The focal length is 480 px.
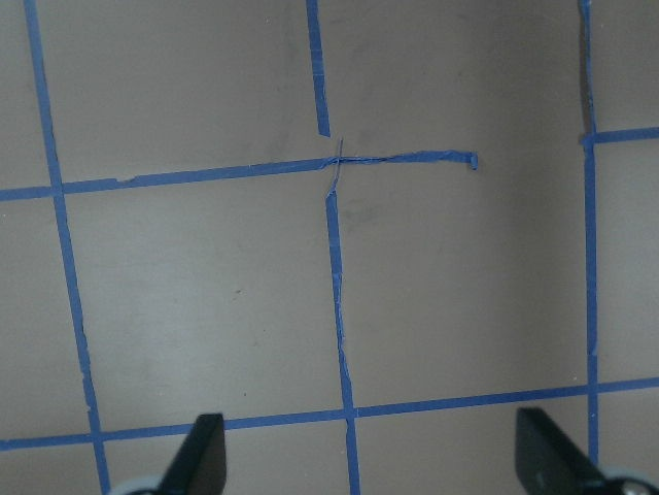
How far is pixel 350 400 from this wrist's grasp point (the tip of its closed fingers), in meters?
0.314

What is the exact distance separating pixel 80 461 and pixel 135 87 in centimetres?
35.9

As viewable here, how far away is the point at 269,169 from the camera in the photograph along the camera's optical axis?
431 mm

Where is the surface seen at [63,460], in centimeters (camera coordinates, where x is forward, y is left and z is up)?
(46.3, 26.1, -20.5)

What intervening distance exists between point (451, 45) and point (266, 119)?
175mm

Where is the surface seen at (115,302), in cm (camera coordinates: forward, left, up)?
(44.4, 20.0, -4.9)

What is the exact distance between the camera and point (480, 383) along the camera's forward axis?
18.19 inches

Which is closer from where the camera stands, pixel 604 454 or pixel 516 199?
pixel 516 199

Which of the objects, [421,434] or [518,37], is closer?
[518,37]

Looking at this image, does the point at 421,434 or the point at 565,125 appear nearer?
the point at 565,125

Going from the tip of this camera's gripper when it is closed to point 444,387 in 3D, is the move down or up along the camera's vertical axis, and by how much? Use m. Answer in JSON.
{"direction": "down", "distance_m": 0.075}

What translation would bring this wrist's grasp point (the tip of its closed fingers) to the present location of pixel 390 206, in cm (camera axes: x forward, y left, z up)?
(27.7, -4.3, 9.7)

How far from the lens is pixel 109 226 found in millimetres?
435

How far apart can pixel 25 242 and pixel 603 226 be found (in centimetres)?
53.3

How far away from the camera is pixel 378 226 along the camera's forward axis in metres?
0.440

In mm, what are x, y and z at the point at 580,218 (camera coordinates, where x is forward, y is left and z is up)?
(443, -231, 29)

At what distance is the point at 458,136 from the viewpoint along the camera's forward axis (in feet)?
1.412

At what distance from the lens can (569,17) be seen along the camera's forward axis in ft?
1.373

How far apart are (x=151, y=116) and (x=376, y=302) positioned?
0.864 ft

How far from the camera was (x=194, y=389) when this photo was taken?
0.457 meters

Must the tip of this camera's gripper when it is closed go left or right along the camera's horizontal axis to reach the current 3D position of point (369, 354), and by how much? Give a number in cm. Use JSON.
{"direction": "right", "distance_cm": 2.4}

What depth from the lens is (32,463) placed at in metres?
0.463

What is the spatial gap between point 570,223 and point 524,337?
0.116 meters

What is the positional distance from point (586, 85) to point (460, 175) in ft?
0.448

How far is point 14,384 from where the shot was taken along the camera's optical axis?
1.484 feet
